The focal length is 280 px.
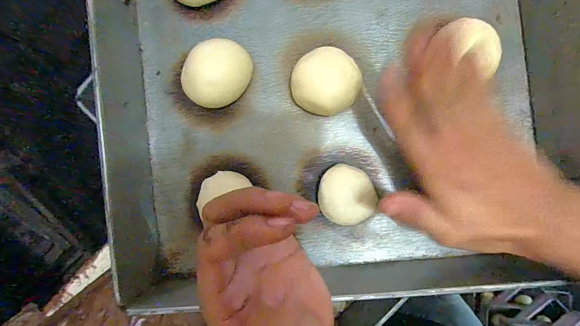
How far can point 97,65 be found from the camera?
0.238 m

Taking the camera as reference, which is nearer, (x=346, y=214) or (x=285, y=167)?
(x=346, y=214)

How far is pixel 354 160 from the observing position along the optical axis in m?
0.288

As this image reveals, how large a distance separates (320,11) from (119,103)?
0.219 meters

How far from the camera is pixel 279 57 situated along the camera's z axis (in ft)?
0.955

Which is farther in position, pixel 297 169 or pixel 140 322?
pixel 140 322

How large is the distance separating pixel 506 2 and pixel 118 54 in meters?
0.384

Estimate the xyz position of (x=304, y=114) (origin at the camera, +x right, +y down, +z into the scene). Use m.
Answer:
(0.015, -0.051, 0.293)

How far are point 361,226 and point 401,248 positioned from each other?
0.154ft

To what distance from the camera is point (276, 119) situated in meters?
0.293

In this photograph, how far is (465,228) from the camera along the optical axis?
212 millimetres

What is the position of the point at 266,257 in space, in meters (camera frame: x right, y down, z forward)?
(-0.015, 0.060, 0.177)

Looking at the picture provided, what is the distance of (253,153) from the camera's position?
293mm

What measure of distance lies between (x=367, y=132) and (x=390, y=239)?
112 millimetres

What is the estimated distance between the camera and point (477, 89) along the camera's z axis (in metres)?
0.228

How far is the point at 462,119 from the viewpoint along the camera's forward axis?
0.745 ft

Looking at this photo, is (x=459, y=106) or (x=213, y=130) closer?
(x=459, y=106)

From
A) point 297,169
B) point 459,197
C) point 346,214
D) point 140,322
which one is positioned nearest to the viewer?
point 459,197

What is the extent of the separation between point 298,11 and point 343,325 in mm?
364

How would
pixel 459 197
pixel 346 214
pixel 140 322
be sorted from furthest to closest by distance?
pixel 140 322 > pixel 346 214 > pixel 459 197

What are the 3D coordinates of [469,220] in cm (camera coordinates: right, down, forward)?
(13.7, 4.4, 21.3)

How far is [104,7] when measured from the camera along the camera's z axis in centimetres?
25.5

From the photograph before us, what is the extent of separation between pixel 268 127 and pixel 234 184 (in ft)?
0.224
